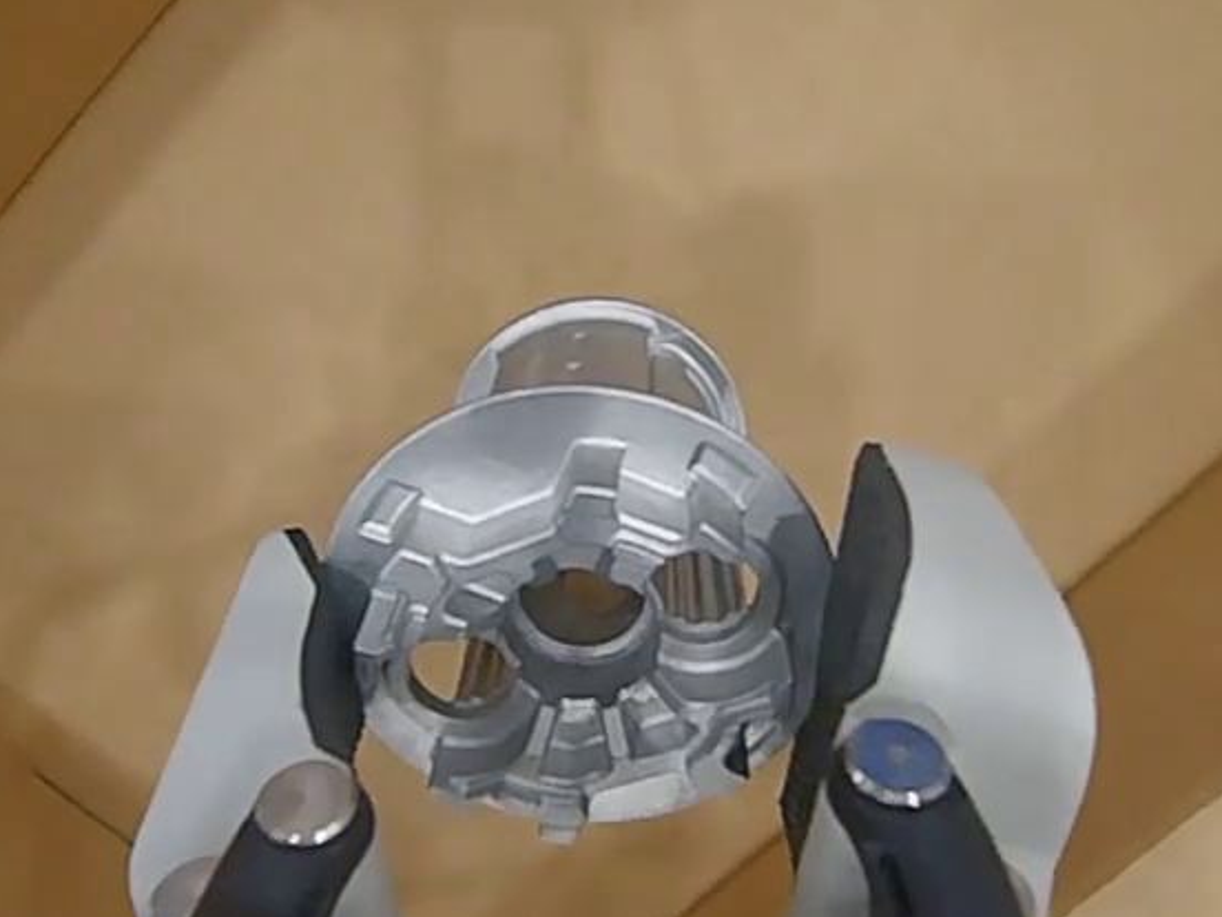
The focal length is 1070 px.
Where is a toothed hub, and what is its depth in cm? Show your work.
Pixel: (589, 627)
Edges: (459, 401), (701, 798)
Apparent span = sqrt((701 - 459)^2 + (798 - 401)^2) = 465 px
Physical span ≈ 5.1 cm
Depth = focal length * physical span / apparent span = 1070 * 5.1 / 465 = 11.7 cm
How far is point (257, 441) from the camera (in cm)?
21.5
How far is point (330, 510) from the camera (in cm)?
21.8
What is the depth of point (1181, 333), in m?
0.21
